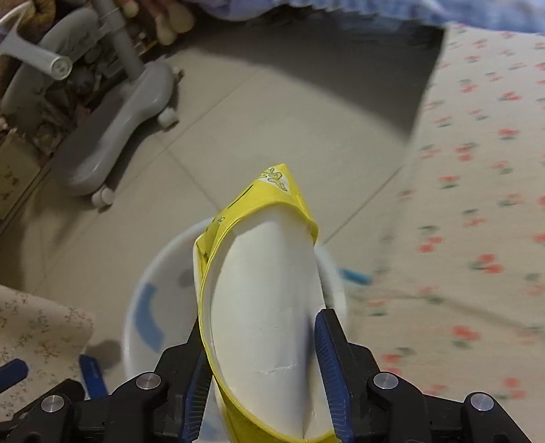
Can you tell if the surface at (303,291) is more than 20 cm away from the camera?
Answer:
No
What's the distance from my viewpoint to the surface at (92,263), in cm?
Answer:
Approximately 79.0 cm.
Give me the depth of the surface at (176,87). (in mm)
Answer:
1088 mm from the camera.
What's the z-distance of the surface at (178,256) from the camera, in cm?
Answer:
26.9 cm.
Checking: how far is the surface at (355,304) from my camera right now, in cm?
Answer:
Looks like 18.5 cm.
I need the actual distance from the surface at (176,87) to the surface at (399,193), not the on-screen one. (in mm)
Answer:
Somewhere around 1109 mm.
